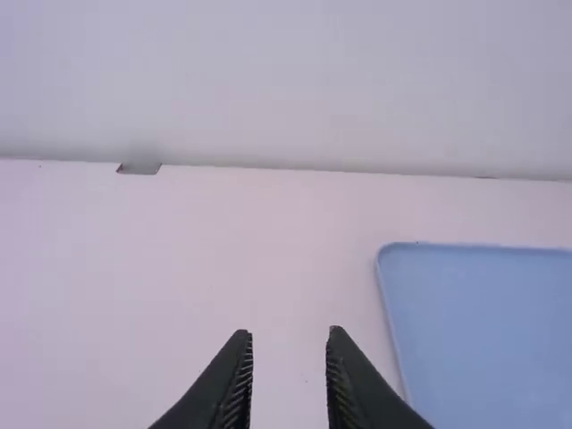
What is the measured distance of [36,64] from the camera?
0.502 meters

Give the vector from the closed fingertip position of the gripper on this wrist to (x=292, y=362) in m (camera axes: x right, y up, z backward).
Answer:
(0.004, -0.097, -0.225)

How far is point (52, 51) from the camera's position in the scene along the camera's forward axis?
0.490m

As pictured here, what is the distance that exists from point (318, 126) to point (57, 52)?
38.9cm

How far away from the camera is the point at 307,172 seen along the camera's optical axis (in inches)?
22.47

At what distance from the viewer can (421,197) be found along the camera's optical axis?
0.529 meters

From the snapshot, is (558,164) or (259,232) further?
(558,164)

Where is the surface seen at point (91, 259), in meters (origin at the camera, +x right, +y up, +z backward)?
(-0.228, -0.048, -0.405)

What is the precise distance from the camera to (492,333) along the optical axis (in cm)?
34.4

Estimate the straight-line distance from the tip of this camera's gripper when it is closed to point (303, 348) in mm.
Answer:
252

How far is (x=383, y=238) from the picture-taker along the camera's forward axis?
0.456 m

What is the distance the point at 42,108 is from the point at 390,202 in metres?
0.555

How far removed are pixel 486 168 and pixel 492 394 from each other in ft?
1.319

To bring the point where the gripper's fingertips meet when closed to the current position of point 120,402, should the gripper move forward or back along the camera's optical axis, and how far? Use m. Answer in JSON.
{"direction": "forward", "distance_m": 0.191}

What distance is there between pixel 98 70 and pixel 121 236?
257 mm

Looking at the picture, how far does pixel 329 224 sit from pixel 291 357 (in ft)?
0.652

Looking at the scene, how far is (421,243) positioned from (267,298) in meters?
0.199

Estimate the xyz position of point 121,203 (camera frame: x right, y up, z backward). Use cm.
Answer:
(-23.2, 2.1, -48.8)

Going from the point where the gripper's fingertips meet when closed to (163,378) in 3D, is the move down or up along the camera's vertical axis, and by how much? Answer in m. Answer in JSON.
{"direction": "down", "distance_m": 0.104}

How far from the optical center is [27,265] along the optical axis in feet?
1.287

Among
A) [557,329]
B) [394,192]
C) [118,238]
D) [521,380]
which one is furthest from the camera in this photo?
[394,192]

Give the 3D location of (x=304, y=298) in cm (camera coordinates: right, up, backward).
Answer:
(1.8, -8.6, -37.5)

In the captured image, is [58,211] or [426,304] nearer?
[426,304]

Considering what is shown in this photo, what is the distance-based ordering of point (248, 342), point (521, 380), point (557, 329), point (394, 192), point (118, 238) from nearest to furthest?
point (248, 342)
point (521, 380)
point (557, 329)
point (118, 238)
point (394, 192)

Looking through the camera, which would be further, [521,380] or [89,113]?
[89,113]

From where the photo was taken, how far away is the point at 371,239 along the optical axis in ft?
1.487

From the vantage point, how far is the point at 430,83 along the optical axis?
50.1 cm
